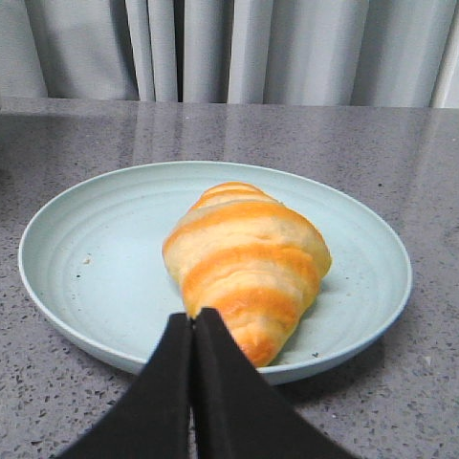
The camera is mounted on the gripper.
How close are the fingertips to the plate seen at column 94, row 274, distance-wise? 15.2 cm
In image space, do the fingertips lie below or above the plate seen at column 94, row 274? below
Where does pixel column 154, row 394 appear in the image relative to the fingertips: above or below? below
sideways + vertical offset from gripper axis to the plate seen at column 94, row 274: 5.5 cm left and 4.8 cm down
